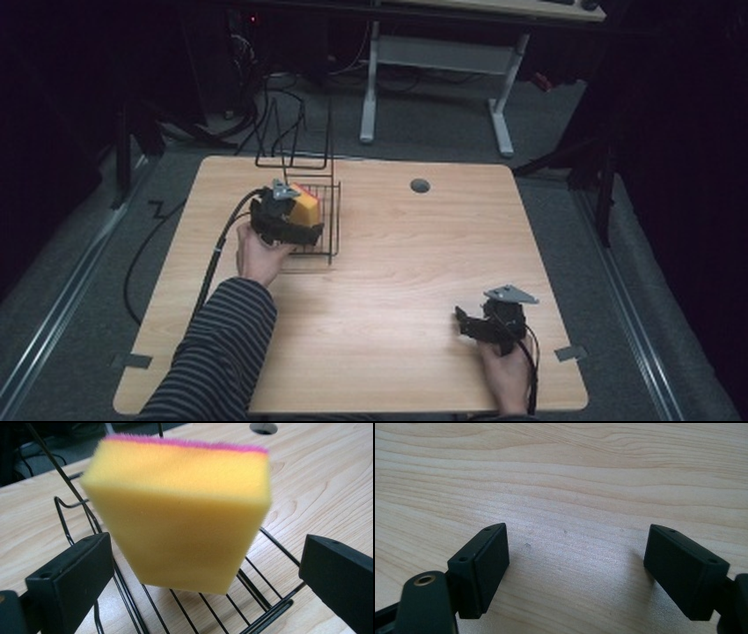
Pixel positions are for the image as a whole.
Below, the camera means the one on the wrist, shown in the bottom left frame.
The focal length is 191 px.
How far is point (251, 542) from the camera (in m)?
0.083
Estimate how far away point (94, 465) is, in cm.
7.2
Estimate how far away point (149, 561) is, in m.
0.112
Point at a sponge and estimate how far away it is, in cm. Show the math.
Location: (180, 514)
Edges: (94, 507), (261, 523)
Span in the image = √((261 - 94)² + (523 - 507)²) = 168 px
True span ≈ 6.6 cm
Distance from the camera = focal length · true span / span in the image = 191 · 6.6 / 168 = 7.5 cm
